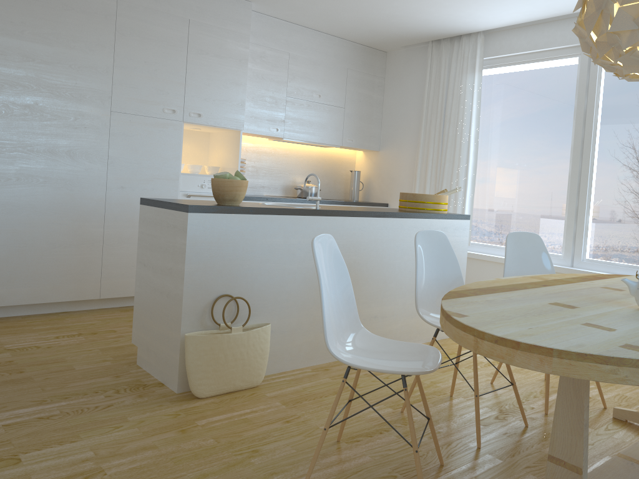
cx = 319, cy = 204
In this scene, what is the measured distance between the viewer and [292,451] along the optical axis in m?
2.26

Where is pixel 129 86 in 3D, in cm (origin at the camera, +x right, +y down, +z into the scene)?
(-148, -92, 431)

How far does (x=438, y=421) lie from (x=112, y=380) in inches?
65.8

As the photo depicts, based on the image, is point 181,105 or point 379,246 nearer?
point 379,246

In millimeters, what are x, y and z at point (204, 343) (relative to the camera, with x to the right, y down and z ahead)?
(-564, 683, 2705)

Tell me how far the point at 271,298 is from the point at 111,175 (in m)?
1.92

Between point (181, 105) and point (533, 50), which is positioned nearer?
point (181, 105)

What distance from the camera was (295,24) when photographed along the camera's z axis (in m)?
5.55

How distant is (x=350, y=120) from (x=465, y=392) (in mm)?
3675

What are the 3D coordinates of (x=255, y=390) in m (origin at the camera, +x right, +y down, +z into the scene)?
(-0.33, 0.97, 2.89)

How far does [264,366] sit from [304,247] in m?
0.71

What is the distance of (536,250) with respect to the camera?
3.37 metres

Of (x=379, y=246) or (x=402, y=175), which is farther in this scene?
(x=402, y=175)

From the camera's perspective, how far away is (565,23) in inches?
190

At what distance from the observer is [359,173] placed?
6.48 meters

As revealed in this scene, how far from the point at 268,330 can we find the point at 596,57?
2.03 meters

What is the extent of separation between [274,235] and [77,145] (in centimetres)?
194

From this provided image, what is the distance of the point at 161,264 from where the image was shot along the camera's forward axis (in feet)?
9.67

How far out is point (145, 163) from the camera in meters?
4.44

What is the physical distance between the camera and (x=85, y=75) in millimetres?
4097

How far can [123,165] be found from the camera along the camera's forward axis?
14.2 ft

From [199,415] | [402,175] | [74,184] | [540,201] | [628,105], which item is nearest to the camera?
[199,415]

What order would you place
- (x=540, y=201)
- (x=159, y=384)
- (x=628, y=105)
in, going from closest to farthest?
(x=159, y=384), (x=628, y=105), (x=540, y=201)
